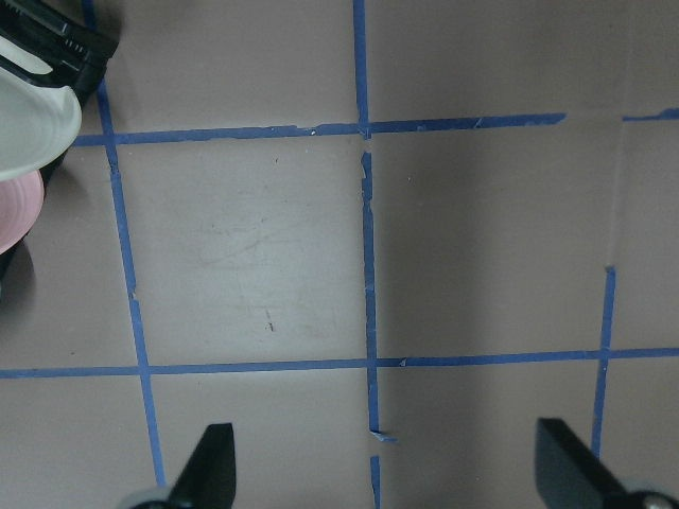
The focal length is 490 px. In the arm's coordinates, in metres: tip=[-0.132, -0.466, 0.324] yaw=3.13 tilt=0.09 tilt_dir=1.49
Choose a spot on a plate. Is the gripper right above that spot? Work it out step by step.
Plate: at (22, 193)
Going straight down, the gripper lands at: (359, 248)
Error right in the image ≈ -0.292 m
Error up in the image ≈ 0.063 m
Image right, in the arm's axes = (cos(yaw), sin(yaw)) = (cos(3.13), sin(3.13)) = (-1.000, 0.012)
Image up, in the arm's axes = (-sin(yaw), cos(yaw)) = (-0.012, -1.000)
Move = error right × image right + error up × image up = -0.292 × (-1.000, 0.012) + 0.063 × (-0.012, -1.000) = (0.291, -0.067) m
Goal = tip + move = (-0.132, -0.466) + (0.291, -0.067) = (0.159, -0.533) m
Length of the move = √(0.291² + (-0.067)²) = 0.299 m
Lined up (within 0.02 m)? 0.299 ≥ 0.02, so no
